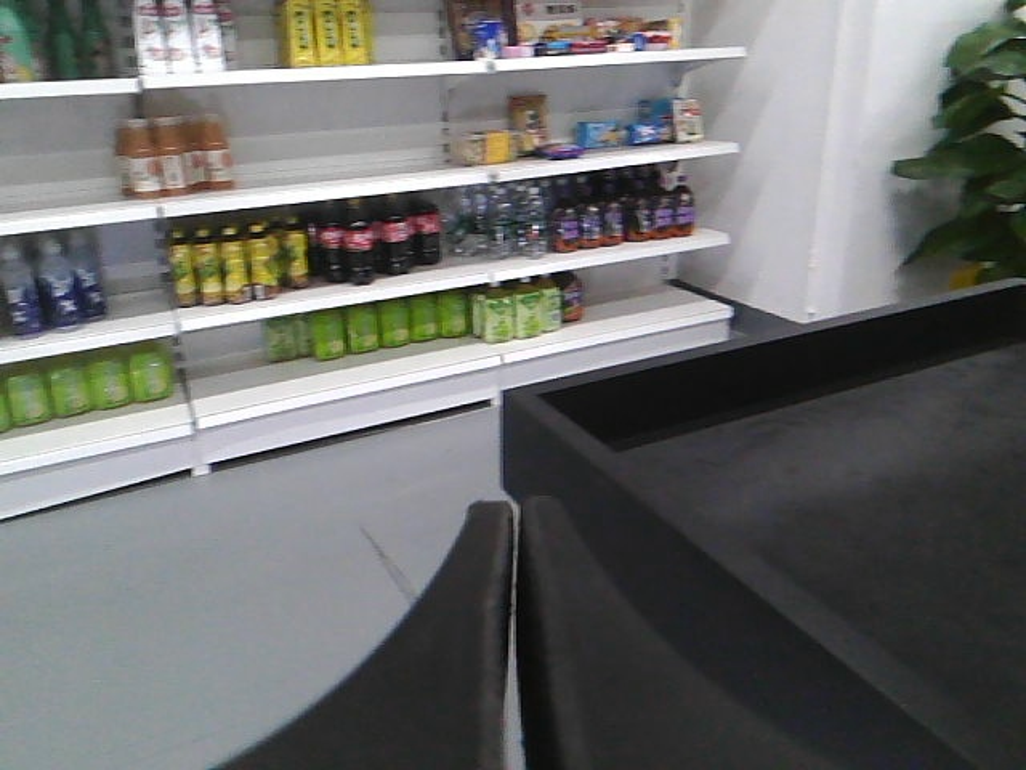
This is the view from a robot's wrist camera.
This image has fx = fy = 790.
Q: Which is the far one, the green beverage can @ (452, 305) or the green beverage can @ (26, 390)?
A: the green beverage can @ (452, 305)
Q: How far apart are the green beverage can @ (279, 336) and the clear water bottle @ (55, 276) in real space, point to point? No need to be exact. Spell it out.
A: sixty-five centimetres
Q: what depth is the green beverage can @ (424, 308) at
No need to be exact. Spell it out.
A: two hundred fifty-seven centimetres
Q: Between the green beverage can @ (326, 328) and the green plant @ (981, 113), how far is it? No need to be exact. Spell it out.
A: two hundred seven centimetres
